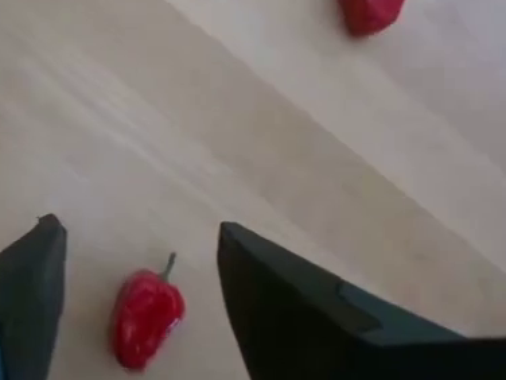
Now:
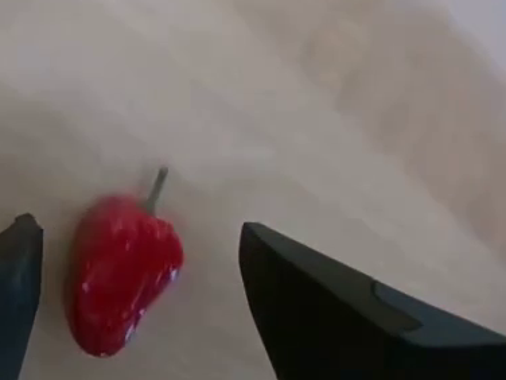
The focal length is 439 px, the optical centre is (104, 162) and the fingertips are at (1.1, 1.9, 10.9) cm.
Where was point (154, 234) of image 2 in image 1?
[166, 294]
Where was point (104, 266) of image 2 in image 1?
[135, 313]
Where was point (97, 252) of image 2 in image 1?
[130, 305]
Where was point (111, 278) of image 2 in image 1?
[139, 320]
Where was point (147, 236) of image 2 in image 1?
[162, 295]
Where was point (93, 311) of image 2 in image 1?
[127, 341]
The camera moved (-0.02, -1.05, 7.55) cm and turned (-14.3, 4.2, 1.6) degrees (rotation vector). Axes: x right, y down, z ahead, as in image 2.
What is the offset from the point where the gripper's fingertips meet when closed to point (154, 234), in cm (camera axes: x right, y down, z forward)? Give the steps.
Same point in image 1: (166, 294)
Lens distortion: small
Without the rotation = (166, 294) rotated by (14.3, -4.2, -1.6) degrees = (133, 179)
Disparity in y = 179 - 234 = -55 px
Pixels from centre = 179 - 162 = 17 px
Depth = (focal length * move down - pixels from centre * move ahead) / disparity = (439 * (-1.05) - 17 * 7.55) / (-55) = (-460.95 - 128.35) / (-55) = -589.3 / (-55) = 10.7 cm
Right of the camera = (x - centre x) * depth / focal length = (154 - 104) * 10.7 / 439 = 1.2 cm
Down from the camera = (y - centre y) * depth / focal length = (234 - 162) * 10.7 / 439 = 1.8 cm
From the fingertips = (right, down, depth) - fingertips = (1.2, 1.8, 10.7) - (1.1, 1.9, 10.9) = (0.1, -0.1, -0.2) cm
Between the fingers? yes
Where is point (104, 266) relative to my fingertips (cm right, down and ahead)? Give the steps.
Same point in image 1: (135, 313)
Lens distortion: small
Without the rotation = (135, 313) rotated by (14.3, -4.2, -1.6) degrees = (104, 197)
Disparity in y = 197 - 266 = -69 px
Pixels from centre = 197 - 162 = 35 px
Depth = (focal length * move down - pixels from centre * move ahead) / disparity = (439 * (-1.05) - 35 * 7.55) / (-69) = (-460.95 - 264.25) / (-69) = -725.2 / (-69) = 10.5 cm
Right of the camera = (x - centre x) * depth / focal length = (104 - 104) * 10.5 / 439 = 0.0 cm
Down from the camera = (y - centre y) * depth / focal length = (266 - 162) * 10.5 / 439 = 2.5 cm
From the fingertips = (right, down, depth) - fingertips = (0.0, 2.5, 10.5) - (1.1, 1.9, 10.9) = (-1.1, 0.6, -0.4) cm
Between the fingers? yes
